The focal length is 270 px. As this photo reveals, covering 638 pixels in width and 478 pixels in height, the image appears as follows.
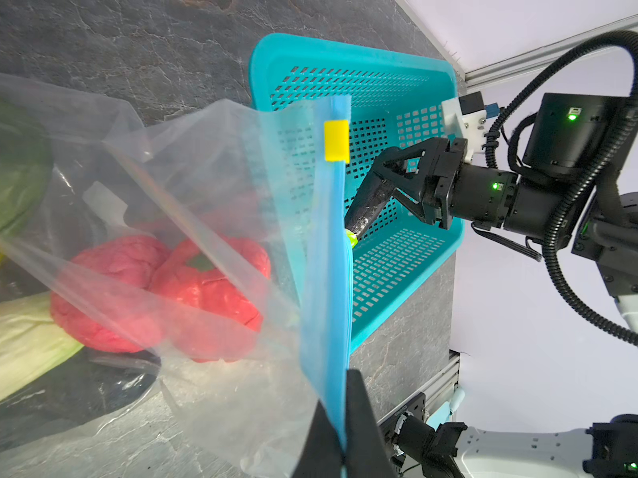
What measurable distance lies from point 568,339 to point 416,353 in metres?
0.353

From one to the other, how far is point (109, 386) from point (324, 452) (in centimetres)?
25.2

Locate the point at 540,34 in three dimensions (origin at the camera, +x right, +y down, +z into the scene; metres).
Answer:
(0.479, -0.414, 0.543)

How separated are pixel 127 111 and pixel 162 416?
0.828 ft

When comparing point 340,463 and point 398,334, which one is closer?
point 340,463

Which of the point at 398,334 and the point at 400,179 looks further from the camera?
the point at 398,334

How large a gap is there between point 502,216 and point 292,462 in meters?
0.317

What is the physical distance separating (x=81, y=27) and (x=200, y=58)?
8.2 cm

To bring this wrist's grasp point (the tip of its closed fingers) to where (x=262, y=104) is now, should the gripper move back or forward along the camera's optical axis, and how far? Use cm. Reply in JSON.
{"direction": "forward", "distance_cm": 9.3}

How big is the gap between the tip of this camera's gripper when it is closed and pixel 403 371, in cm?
52.7

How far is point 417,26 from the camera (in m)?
0.501

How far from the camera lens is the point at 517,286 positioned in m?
0.639

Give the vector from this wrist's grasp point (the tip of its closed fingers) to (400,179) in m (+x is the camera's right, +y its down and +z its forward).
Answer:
(0.084, -0.111, 0.195)

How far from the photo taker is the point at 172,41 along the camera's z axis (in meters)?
0.244

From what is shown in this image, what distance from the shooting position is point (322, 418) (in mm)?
71

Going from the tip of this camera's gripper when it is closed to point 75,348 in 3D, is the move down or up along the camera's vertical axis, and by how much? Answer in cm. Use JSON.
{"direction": "down", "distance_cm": 2.3}

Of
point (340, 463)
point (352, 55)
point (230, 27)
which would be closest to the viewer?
point (340, 463)

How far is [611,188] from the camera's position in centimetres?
19.4

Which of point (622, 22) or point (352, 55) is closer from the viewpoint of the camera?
point (352, 55)

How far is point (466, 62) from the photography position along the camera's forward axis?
2.152 ft

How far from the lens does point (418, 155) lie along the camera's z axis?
0.290 metres

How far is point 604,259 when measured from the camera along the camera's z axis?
202 mm

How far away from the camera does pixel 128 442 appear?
0.246 metres

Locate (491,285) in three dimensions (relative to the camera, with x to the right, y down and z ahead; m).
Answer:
(0.456, 0.115, 0.681)

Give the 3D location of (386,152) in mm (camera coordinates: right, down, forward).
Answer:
(82, -97, 318)

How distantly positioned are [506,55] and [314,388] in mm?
843

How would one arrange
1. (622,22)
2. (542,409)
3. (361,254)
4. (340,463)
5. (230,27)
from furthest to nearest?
(542,409)
(622,22)
(361,254)
(230,27)
(340,463)
